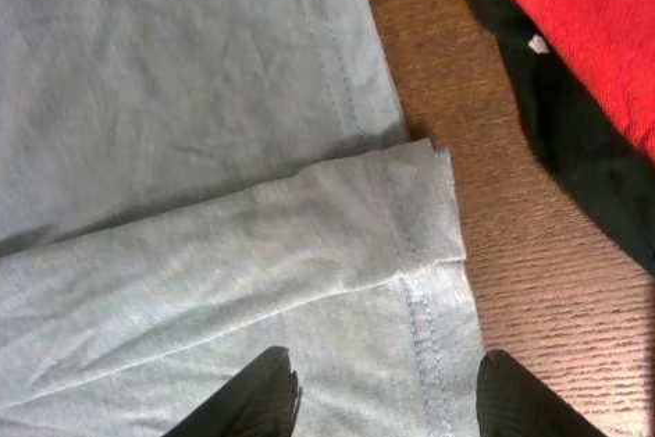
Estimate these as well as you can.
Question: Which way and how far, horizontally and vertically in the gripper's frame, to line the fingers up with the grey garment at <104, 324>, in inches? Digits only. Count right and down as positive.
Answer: [-4.0, 1.4]

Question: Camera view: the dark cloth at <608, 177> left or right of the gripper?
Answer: right

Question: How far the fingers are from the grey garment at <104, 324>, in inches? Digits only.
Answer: 4.7

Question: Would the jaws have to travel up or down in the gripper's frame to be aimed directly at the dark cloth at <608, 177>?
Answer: up

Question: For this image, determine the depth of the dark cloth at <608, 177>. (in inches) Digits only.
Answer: 5.1

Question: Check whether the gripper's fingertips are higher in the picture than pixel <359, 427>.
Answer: yes

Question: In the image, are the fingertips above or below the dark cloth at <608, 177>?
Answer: below

